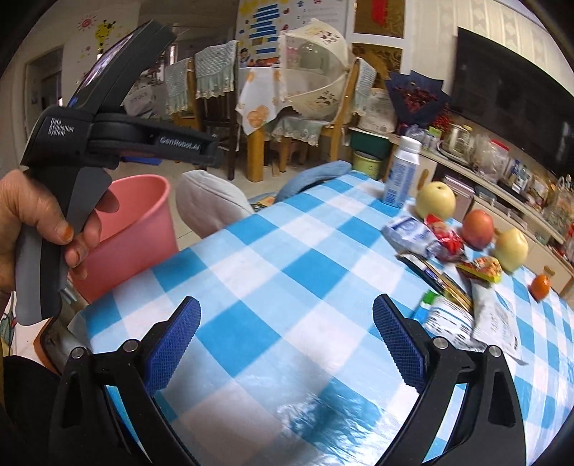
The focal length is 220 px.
[request] how far away is the spot at (141, 86) from the spot at (305, 135)
Report lengths in m. Digits only.
[reply] 2.67
[request] distance camera the spot at (392, 133)
Report lengths in m. Digits only.
[reply] 1.25
[request] Could you tell me how far apart the spot at (391, 188) and the spot at (392, 133) really are? Report lengths in m. Digits only.
[reply] 1.17
[request] What is the distance between the camera and the spot at (141, 86)? Report lengths in m. Digits only.
[reply] 2.01
[request] Could you tell me how far apart the spot at (145, 75) and the spot at (291, 112) really are? Report lengths in m. Digits only.
[reply] 3.32
[request] Which is further off, the spot at (391, 188) or the spot at (291, 112)?
[reply] spot at (291, 112)
